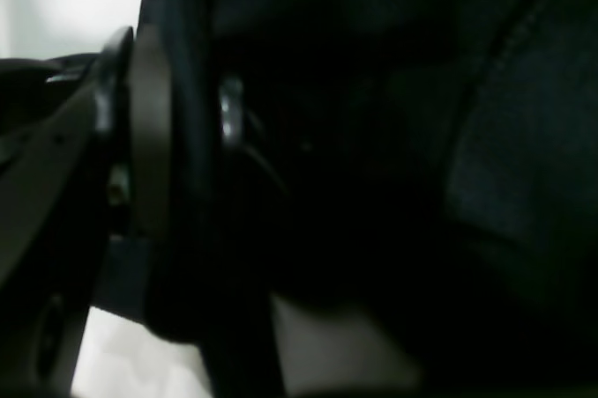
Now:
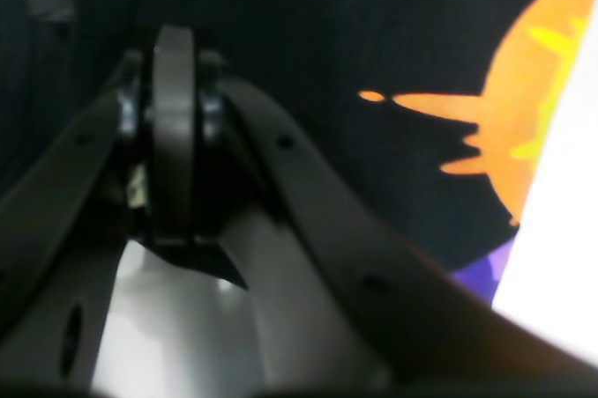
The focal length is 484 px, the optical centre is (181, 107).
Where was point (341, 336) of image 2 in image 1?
on the gripper
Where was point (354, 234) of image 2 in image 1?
on the gripper
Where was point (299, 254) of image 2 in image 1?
on the gripper
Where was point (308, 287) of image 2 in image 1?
on the gripper
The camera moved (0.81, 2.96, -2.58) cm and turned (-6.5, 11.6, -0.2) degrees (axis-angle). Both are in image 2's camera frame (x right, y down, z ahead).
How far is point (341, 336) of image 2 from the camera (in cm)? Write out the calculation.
Same point in image 1: it moves with the camera, so can't triangulate
Estimated depth: about 5.4 cm
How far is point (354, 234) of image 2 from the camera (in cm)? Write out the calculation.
Same point in image 1: it moves with the camera, so can't triangulate
Estimated depth: about 6.4 cm
